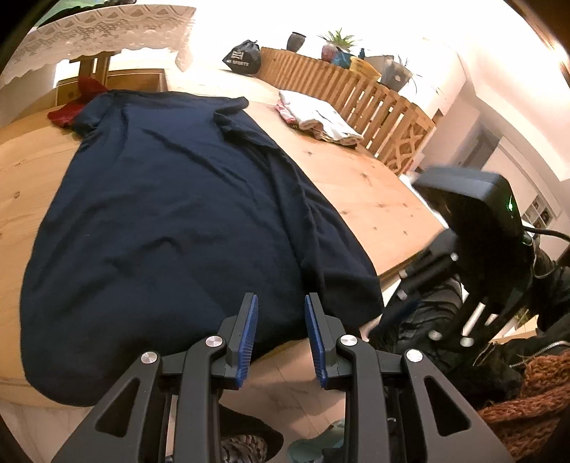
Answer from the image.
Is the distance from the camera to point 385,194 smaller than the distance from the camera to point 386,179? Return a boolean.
true
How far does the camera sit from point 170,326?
0.128 m
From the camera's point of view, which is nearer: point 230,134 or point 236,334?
point 236,334
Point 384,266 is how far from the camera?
0.308 m
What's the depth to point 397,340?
0.348 m
